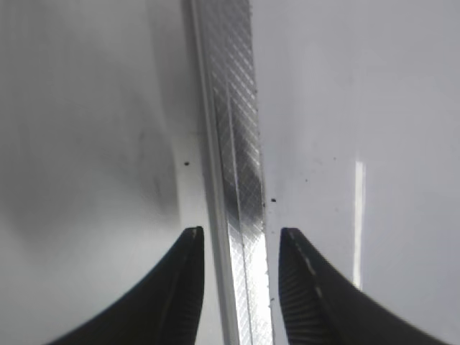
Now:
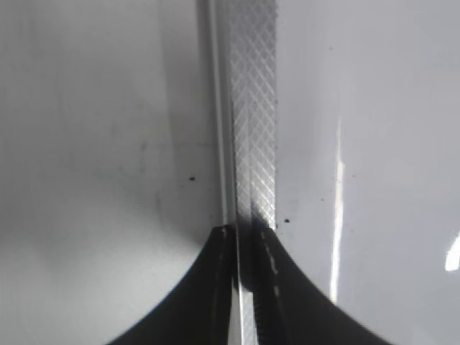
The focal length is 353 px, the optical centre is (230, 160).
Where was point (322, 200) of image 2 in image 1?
[305, 181]
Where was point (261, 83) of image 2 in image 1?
[243, 75]
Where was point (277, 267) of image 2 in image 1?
on the gripper
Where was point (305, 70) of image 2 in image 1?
[282, 63]
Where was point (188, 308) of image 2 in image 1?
on the gripper
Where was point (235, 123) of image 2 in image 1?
[221, 112]
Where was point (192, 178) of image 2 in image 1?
[187, 163]
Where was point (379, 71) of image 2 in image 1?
[352, 63]
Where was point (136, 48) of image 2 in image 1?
[133, 48]
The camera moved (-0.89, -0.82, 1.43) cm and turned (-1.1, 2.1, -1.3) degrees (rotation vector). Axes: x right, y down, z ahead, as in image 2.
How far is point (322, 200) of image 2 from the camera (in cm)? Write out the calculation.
In image 1: (305, 181)
Lens distortion: small
With the camera's turn undone = (305, 181) rotated by (1.1, -2.1, 1.3) degrees = (291, 176)
Shift in x = 291 − 322 = -31 px
Pixels from centre = 291 − 230 = 61 px
Depth = (focal length × move right − pixels from centre × move ahead) / shift = (353 × (-0.89) − 61 × 1.43) / (-31) = (-314.17 − 87.23) / (-31) = -401.4 / (-31) = 12.9 cm
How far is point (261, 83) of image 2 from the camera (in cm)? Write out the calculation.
In image 1: (243, 75)
Lens distortion: small
With the camera's turn undone = (243, 75) rotated by (1.1, -2.1, 1.3) degrees = (232, 68)
Shift in x = 232 − 261 = -29 px
Pixels from centre = 232 − 230 = 2 px
Depth = (focal length × move right − pixels from centre × move ahead) / shift = (353 × (-0.89) − 2 × 1.43) / (-29) = (-314.17 − 2.86) / (-29) = -317.03 / (-29) = 10.9 cm
